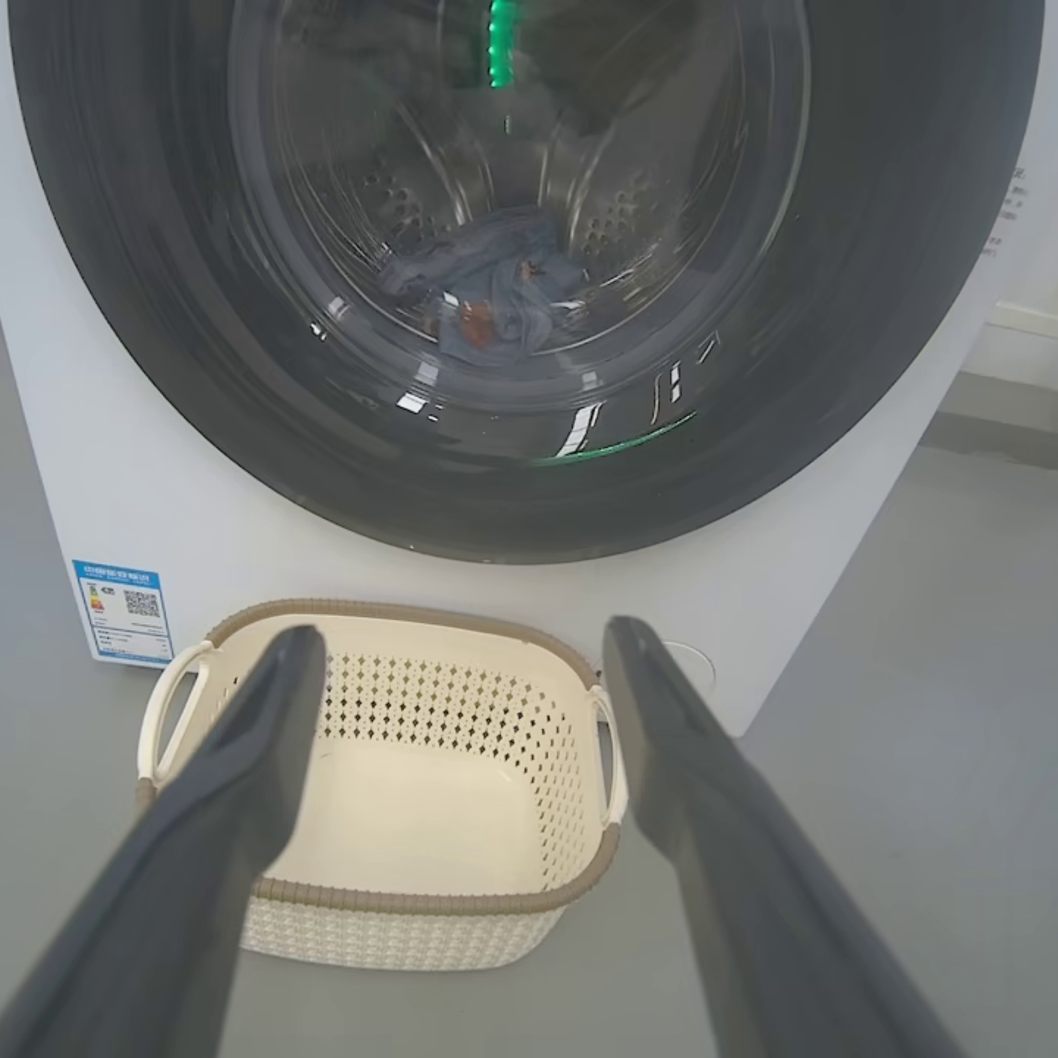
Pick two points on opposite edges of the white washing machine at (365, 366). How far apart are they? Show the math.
Actual size ≈ 57.7 cm
Edges: (13, 366), (957, 366)
Size in the image = 957 - 13 = 944 px
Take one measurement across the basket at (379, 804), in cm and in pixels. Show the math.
Actual size ≈ 23.1 cm
Edges: (363, 967), (399, 608)
Size in the image = √((399 - 363)² + (967 - 608)²) = 361 px
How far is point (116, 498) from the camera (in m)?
0.49
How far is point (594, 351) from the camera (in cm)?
47.0
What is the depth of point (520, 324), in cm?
51.5
